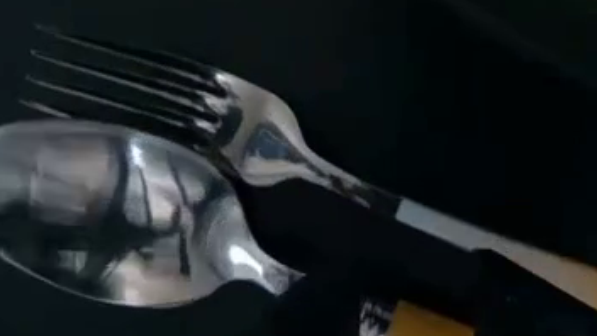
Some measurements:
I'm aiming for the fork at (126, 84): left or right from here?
Left, no doubt.
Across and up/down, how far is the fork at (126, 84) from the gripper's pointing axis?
Move 6.7 centimeters left and 3.4 centimeters up.
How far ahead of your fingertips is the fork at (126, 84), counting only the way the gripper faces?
2.9 centimeters along the approach axis.
